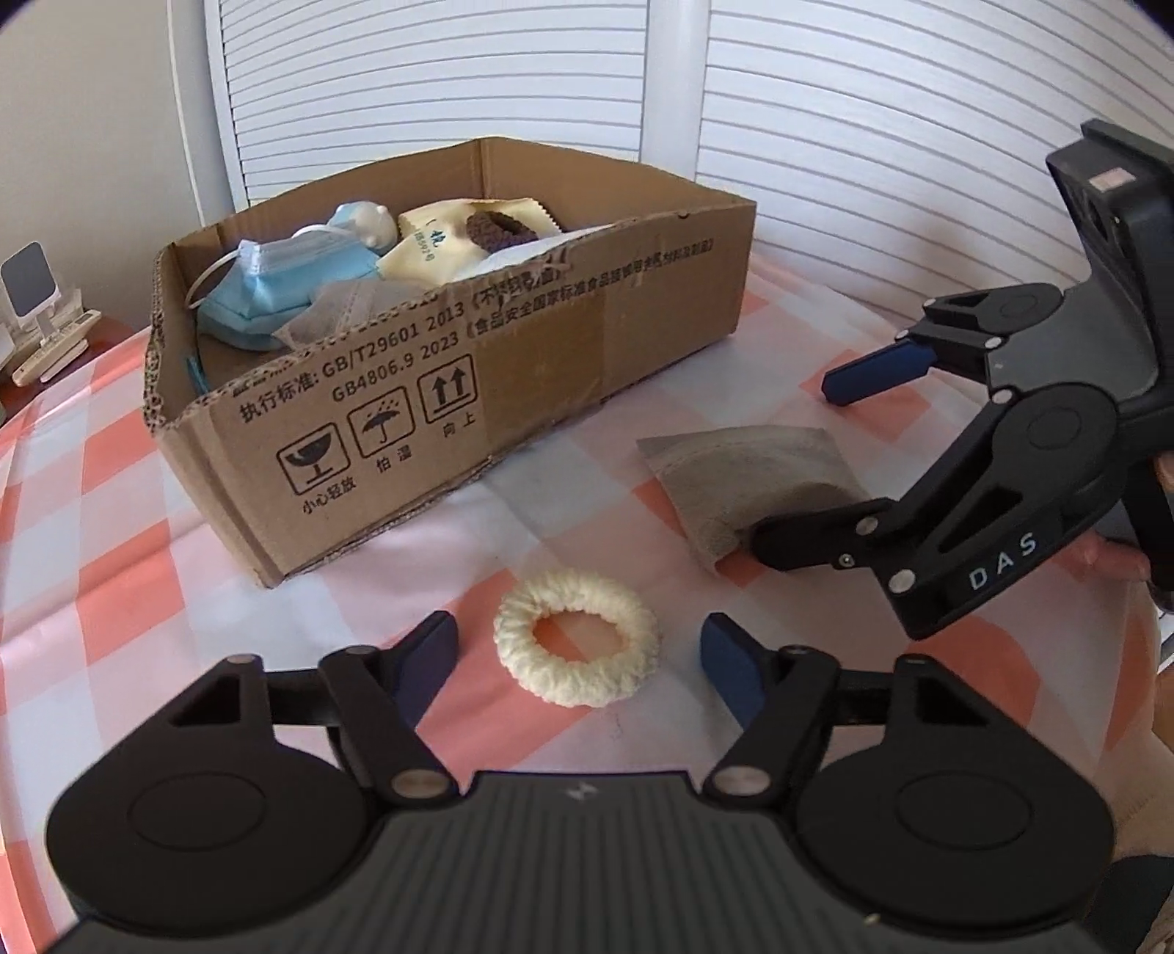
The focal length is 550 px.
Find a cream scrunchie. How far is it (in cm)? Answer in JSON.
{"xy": [560, 680], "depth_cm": 14.2}
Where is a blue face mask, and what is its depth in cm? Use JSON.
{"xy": [271, 279], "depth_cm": 21.5}
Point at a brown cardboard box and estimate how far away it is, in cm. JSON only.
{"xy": [295, 459], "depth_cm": 14.5}
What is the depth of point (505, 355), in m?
0.179
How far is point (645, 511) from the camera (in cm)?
19.8
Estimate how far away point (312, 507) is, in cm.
16.0
